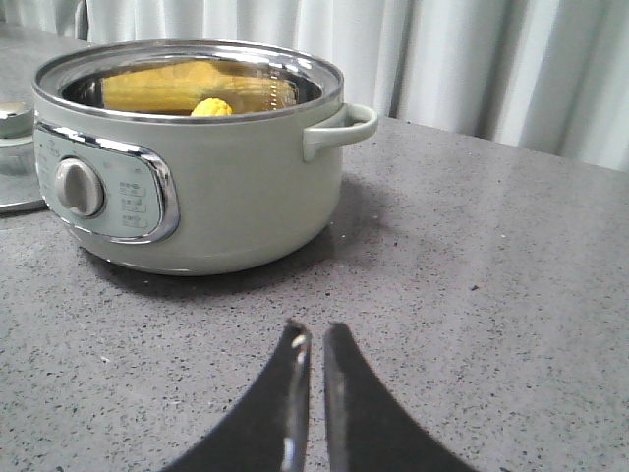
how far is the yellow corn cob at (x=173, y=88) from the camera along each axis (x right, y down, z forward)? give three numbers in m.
-0.137, -0.130, 0.459
